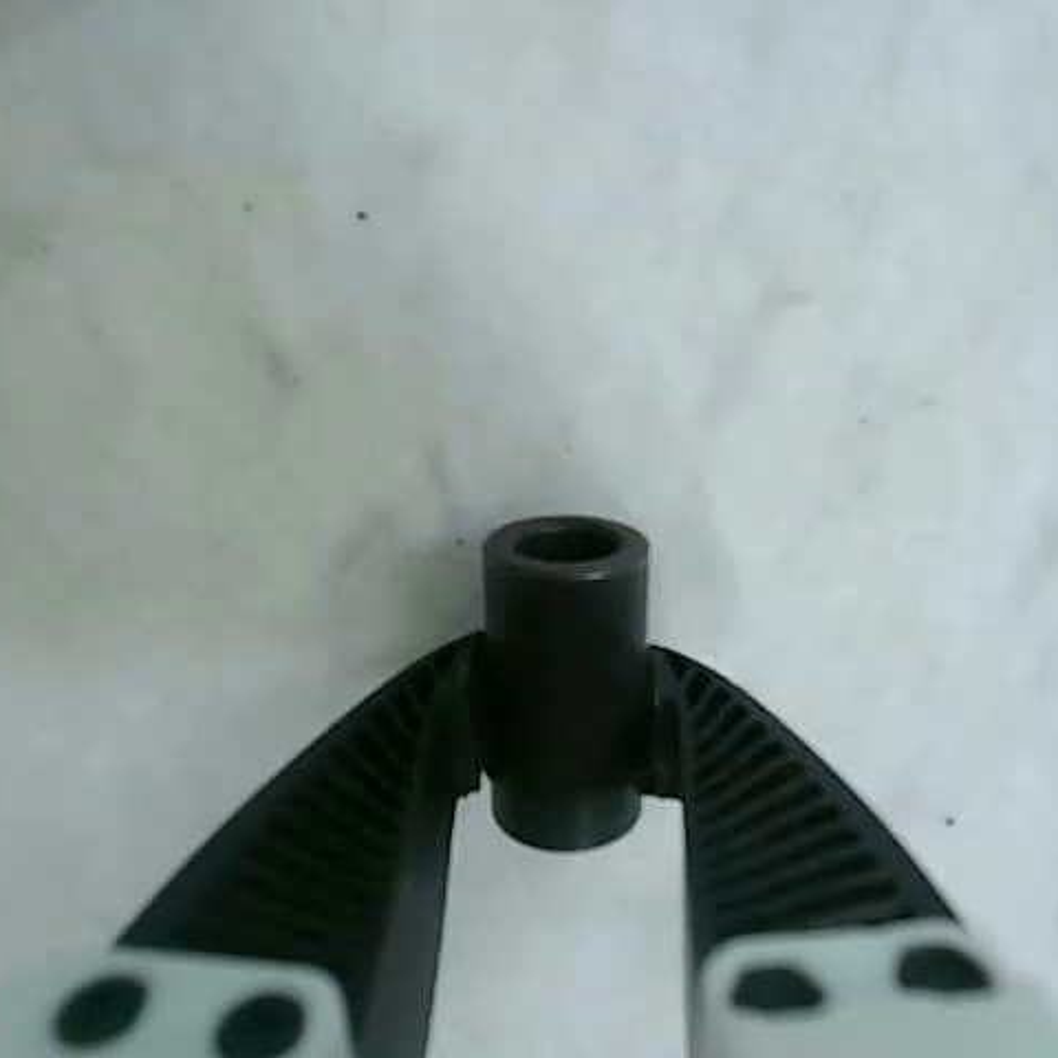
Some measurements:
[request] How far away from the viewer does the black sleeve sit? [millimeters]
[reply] 117mm
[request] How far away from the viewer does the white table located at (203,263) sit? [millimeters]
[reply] 129mm
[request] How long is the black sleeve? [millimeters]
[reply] 43mm
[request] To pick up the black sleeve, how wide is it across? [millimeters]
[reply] 21mm
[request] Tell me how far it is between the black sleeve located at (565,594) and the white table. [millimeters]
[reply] 65mm
